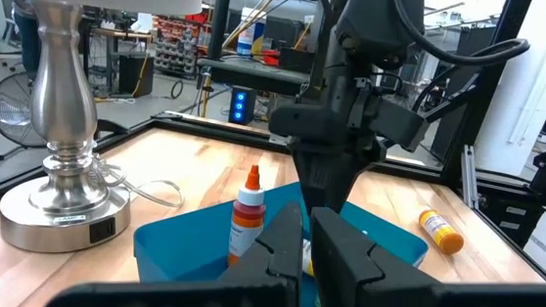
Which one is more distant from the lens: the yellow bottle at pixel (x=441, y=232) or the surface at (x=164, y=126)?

surface at (x=164, y=126)

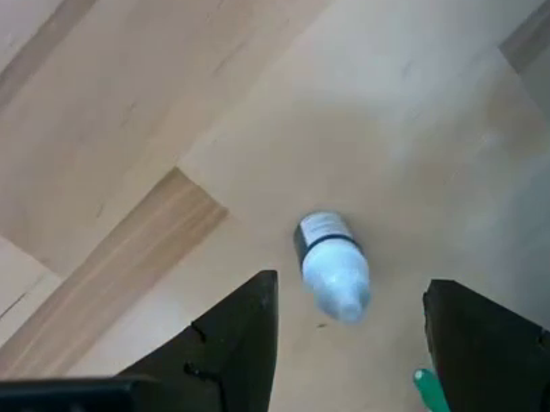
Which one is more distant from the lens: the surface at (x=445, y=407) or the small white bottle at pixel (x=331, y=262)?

surface at (x=445, y=407)

